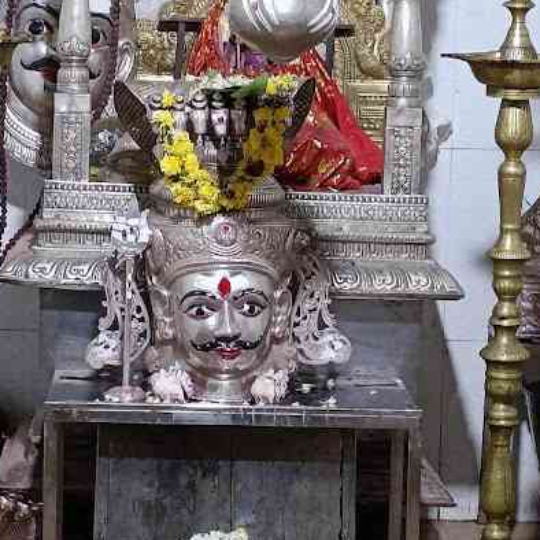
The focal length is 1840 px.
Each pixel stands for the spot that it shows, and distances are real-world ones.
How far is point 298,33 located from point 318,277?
108cm

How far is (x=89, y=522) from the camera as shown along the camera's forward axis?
20.9 ft

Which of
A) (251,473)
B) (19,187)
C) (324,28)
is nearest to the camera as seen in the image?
(324,28)

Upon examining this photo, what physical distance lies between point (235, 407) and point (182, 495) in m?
0.46

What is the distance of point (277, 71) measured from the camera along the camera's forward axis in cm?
605

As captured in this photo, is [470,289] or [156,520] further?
[470,289]

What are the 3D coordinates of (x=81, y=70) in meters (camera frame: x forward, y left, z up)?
(5.91, 0.61, 0.64)

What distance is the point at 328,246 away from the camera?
5.91m

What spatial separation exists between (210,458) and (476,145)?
188 centimetres

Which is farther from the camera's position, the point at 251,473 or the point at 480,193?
the point at 480,193

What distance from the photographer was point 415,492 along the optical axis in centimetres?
547

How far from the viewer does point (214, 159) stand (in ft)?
18.1

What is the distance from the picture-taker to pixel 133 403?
5.42 meters

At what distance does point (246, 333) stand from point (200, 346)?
0.14 metres

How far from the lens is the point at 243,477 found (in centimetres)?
573

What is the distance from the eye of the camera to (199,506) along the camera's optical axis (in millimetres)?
5736

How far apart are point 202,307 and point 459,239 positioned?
6.04ft

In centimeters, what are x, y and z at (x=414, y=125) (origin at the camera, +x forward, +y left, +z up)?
(594, -47, 47)

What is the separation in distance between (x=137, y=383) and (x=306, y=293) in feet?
1.94

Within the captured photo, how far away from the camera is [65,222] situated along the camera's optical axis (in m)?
5.85

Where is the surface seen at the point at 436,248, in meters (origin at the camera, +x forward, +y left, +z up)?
(7.00, -0.63, 0.08)

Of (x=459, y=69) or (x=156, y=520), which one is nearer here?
(x=156, y=520)

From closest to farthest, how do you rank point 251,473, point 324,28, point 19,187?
1. point 324,28
2. point 251,473
3. point 19,187
